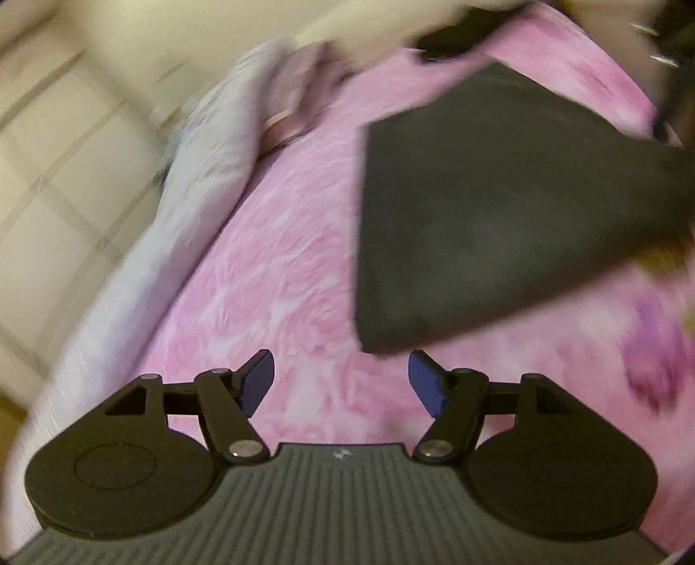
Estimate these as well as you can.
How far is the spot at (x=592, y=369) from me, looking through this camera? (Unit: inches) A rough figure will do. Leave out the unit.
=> 5
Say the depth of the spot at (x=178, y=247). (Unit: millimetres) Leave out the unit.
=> 659
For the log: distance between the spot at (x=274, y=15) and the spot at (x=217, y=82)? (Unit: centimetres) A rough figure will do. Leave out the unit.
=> 60
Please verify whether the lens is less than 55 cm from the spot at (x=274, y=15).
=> no
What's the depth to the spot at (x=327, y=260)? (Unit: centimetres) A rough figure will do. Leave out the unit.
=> 39
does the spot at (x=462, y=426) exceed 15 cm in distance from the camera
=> no
